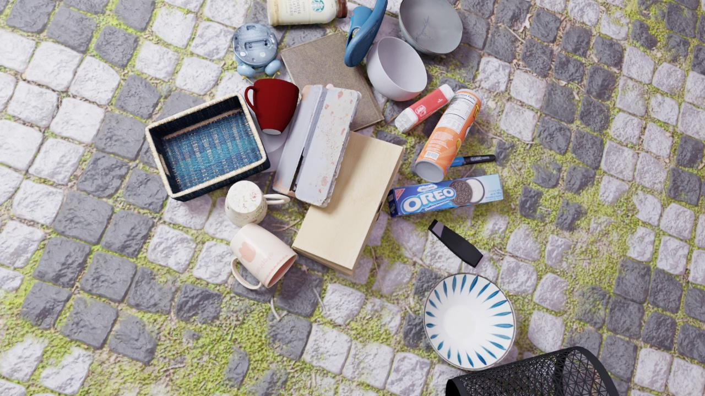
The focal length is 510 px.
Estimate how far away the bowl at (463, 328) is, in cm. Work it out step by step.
Opposite edges: (469, 273), (469, 370)
Physical size parallel to the image plane ≈ 18.5 cm
Size in pixels = 370 − 273 = 97 px
Depth = focal length × physical size ÷ size in pixels = 510 × 18.5 ÷ 97 = 97.3 cm
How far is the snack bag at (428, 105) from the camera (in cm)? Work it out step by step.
Opposite edges: (396, 126), (452, 89)
Physical size parallel to the image plane ≈ 13.8 cm
Size in pixels = √((452 − 396)² + (126 − 89)²) = 67 px
Depth = focal length × physical size ÷ size in pixels = 510 × 13.8 ÷ 67 = 105.0 cm
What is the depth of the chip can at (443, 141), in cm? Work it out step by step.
Opposite edges: (472, 90), (424, 180)
Physical size parallel to the image plane ≈ 20.4 cm
Size in pixels = √((472 − 424)² + (180 − 90)²) = 102 px
Depth = focal length × physical size ÷ size in pixels = 510 × 20.4 ÷ 102 = 102.0 cm
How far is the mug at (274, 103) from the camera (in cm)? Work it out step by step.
Opposite edges: (272, 78), (272, 135)
Physical size parallel to the image plane ≈ 10.6 cm
Size in pixels = 135 − 78 = 57 px
Depth = focal length × physical size ÷ size in pixels = 510 × 10.6 ÷ 57 = 94.8 cm
